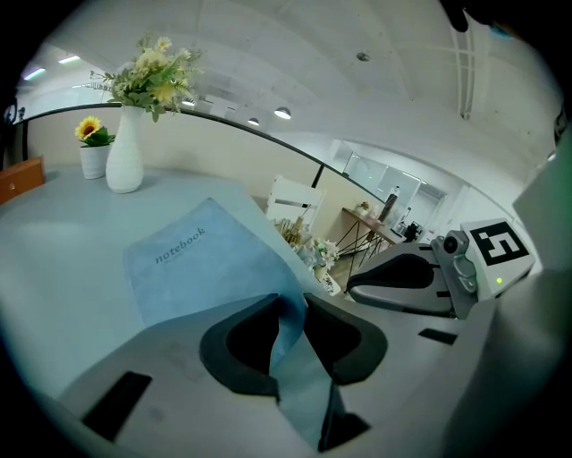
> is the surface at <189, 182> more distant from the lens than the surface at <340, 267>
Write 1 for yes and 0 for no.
0
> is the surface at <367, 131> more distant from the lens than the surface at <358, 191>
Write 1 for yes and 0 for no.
1
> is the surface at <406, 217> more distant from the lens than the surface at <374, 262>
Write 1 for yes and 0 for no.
1
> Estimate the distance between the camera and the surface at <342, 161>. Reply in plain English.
The surface at <342, 161> is at a depth of 4.37m.
